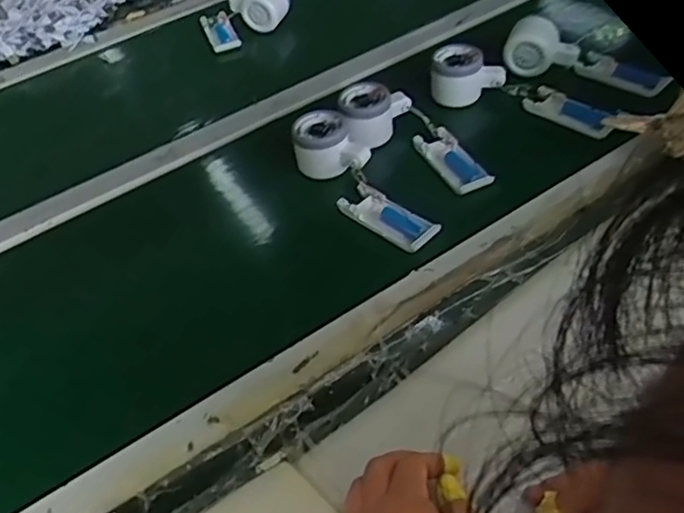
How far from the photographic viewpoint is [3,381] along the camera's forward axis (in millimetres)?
665

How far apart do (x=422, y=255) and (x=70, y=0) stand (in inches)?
28.73

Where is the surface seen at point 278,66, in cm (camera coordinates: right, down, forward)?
(-10.1, -30.2, 101.9)

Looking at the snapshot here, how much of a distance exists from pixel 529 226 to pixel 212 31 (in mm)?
573

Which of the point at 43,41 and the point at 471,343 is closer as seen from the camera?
the point at 471,343

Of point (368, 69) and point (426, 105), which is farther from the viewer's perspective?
point (368, 69)

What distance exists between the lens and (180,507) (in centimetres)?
45.8

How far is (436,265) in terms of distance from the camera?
0.590 meters

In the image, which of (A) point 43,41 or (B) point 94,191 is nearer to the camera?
(B) point 94,191

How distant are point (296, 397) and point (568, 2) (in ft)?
3.080

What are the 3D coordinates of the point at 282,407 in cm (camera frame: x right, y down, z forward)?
(-4.7, 11.8, 50.2)

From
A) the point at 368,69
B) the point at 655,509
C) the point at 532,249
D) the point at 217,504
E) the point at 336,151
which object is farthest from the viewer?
the point at 368,69

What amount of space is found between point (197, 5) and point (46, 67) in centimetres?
25.0

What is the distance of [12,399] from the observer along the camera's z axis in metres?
0.670

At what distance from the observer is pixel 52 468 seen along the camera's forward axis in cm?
68.2

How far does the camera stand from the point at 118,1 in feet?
3.378

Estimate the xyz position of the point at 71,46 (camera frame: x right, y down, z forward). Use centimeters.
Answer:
(-39.4, -30.6, 93.6)

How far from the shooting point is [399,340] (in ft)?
1.750

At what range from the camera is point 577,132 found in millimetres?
728

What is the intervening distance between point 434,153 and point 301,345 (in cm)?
28.3

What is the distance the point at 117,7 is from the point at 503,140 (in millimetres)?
657

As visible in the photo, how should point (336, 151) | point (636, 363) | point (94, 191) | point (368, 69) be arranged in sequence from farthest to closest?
point (368, 69) → point (94, 191) → point (336, 151) → point (636, 363)

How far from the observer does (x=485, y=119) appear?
781 millimetres
